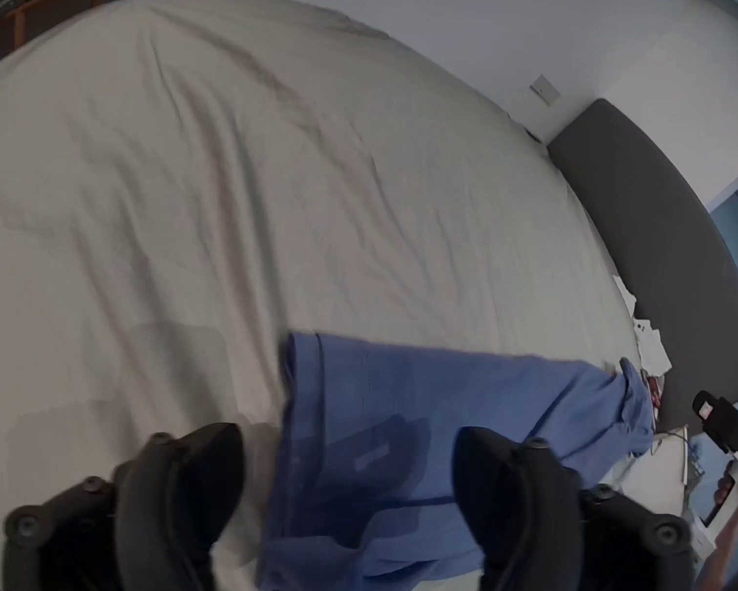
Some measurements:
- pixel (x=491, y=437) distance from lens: 85 millimetres
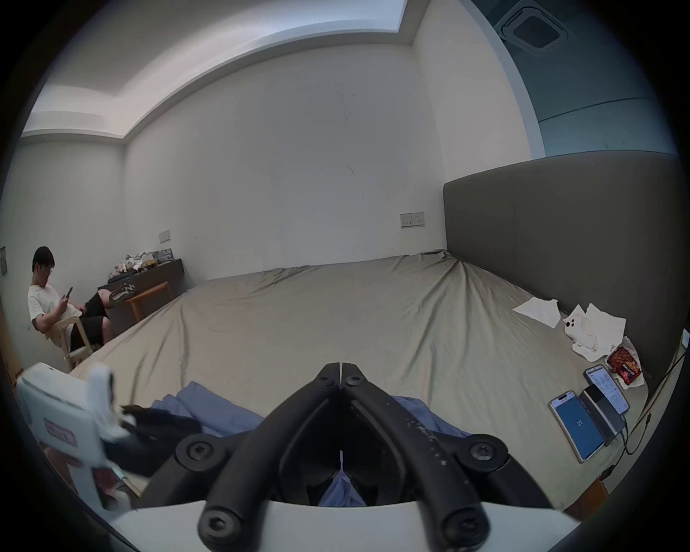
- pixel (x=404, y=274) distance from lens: 1029 millimetres
